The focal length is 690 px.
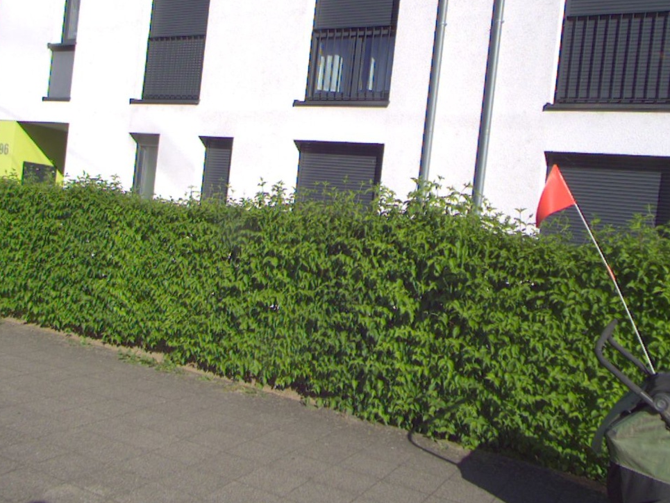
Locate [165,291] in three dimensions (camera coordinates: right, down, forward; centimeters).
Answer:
(-155, 35, 625)

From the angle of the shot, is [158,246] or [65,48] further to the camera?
[65,48]

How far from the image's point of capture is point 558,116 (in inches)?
314

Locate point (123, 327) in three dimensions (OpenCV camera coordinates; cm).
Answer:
(-201, 70, 648)

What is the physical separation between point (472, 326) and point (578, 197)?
400cm

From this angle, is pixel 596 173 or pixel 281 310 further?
pixel 596 173

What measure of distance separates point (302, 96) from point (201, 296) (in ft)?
15.1

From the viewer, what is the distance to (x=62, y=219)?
6952mm

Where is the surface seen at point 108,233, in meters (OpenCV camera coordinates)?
(-2.19, -0.17, 6.57)

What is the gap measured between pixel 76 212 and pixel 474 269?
13.5 feet

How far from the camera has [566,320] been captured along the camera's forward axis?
4.46m

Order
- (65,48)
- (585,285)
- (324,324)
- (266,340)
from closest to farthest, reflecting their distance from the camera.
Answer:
(585,285) → (324,324) → (266,340) → (65,48)

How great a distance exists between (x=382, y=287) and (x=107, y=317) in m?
2.99

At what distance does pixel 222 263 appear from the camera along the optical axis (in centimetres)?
590

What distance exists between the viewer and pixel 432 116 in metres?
8.62

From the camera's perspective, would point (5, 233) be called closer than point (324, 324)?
No

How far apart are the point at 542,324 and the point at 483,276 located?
496 mm

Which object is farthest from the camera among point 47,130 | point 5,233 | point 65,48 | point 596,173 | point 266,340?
point 47,130

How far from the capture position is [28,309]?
7.14m

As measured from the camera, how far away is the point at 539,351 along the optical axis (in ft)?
14.9

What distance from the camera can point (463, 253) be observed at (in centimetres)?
477

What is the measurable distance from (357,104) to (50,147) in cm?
735

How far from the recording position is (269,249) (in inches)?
222
